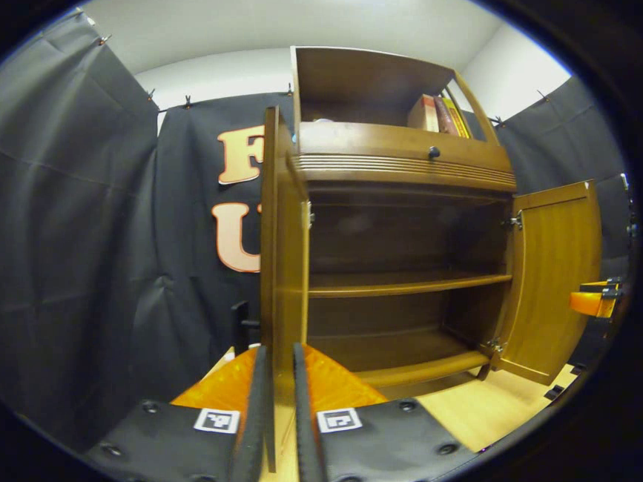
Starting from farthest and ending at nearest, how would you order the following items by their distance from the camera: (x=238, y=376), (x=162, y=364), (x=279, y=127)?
(x=162, y=364)
(x=279, y=127)
(x=238, y=376)

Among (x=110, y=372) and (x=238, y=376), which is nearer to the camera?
(x=238, y=376)

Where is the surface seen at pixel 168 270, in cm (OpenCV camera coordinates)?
(-63.5, 14.6, 84.1)

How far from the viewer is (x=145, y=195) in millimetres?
750

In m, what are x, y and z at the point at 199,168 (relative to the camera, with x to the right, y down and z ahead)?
(-0.558, -0.389, 0.951)

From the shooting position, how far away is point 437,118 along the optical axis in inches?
25.52

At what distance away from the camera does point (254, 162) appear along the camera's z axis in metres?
0.96

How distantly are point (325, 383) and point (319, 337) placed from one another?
2.467 feet

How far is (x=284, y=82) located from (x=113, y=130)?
106.7cm

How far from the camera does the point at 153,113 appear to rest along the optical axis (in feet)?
2.53

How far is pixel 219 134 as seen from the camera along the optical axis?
0.96 metres

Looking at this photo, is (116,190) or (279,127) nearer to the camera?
(279,127)

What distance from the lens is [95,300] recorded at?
1.431 ft

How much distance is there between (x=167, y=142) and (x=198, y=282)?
2.636ft

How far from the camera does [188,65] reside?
1.10m

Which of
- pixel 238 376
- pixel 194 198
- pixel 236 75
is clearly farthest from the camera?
pixel 236 75

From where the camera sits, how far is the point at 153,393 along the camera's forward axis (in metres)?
0.58

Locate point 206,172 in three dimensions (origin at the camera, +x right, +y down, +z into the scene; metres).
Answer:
(-0.515, -0.362, 0.950)

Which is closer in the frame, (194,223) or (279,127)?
(279,127)

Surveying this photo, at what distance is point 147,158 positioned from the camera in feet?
2.51

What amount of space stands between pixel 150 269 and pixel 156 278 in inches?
2.35

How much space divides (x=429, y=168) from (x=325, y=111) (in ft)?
2.03

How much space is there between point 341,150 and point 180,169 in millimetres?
855
